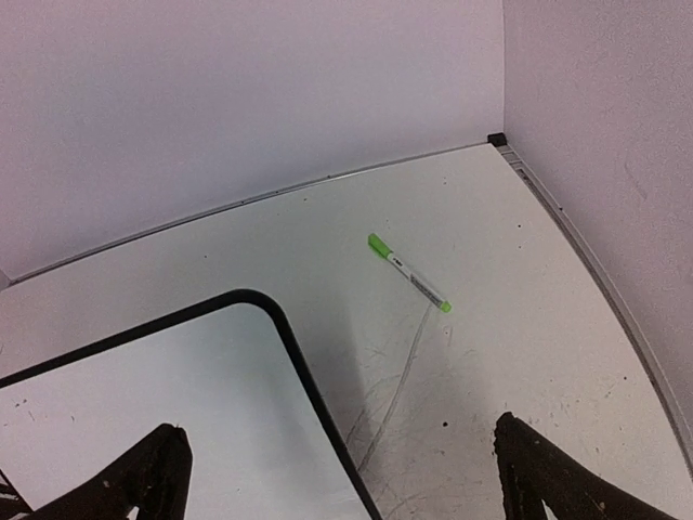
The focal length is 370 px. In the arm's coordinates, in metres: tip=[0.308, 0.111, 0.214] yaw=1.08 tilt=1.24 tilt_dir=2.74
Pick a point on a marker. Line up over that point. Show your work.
Marker: pixel (379, 246)
Spot straight below the gripper: (408, 513)
Error right in the image ~ -0.002 m
Error up in the image ~ 0.292 m
Image right, in the arm's axes = (cos(yaw), sin(yaw)) = (cos(1.08), sin(1.08)) = (0.471, 0.882)
Image up, in the arm's axes = (-sin(yaw), cos(yaw)) = (-0.882, 0.471)
Move = error right * image right + error up * image up = -0.002 * (0.471, 0.882) + 0.292 * (-0.882, 0.471) = (-0.258, 0.136) m
Goal = tip + move = (0.308, 0.111) + (-0.258, 0.136) = (0.050, 0.247) m
Distance to move = sqrt((-0.258)**2 + 0.136**2) = 0.292 m
Lined up already (within 0.02 m)? 0.292 >= 0.02, so no
